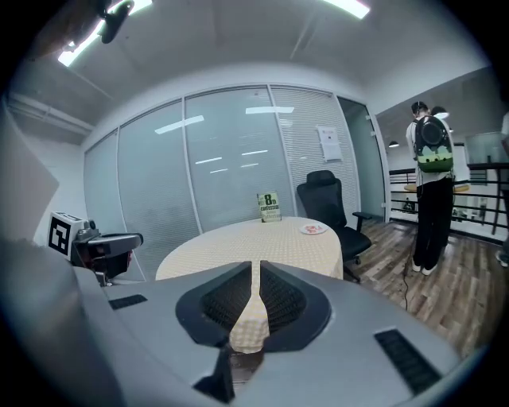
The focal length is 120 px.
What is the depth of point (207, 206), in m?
1.241
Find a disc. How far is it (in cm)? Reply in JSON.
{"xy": [312, 230], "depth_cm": 62.8}
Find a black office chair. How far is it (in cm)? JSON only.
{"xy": [326, 199], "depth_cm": 120.6}
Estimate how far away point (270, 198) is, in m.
0.961
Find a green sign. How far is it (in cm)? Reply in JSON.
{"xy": [270, 207], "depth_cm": 97.3}
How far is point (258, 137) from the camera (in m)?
1.254
